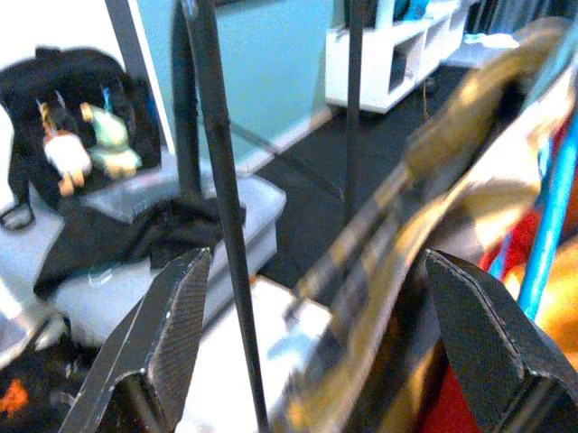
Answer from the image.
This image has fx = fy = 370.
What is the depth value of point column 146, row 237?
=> About 0.785 metres from the camera.
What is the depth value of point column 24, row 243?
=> About 0.897 metres from the camera.
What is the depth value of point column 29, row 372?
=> About 0.937 metres from the camera.
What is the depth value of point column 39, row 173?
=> About 0.880 metres from the camera.
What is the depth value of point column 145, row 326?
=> About 0.074 metres from the camera.
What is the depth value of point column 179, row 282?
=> About 0.087 metres from the camera.
